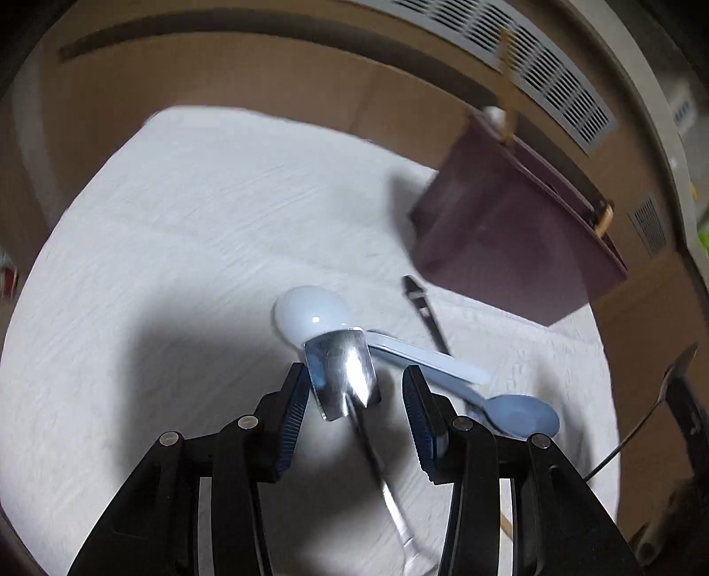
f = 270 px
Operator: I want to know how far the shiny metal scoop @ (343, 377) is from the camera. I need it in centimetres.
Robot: 11.4 centimetres.
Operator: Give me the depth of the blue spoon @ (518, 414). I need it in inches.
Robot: 5.3 inches.
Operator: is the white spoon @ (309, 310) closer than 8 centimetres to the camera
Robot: No.
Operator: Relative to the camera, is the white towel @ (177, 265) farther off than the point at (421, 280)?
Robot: No.
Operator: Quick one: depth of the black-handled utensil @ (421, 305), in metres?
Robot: 0.167 metres.
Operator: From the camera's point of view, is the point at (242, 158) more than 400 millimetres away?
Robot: No.
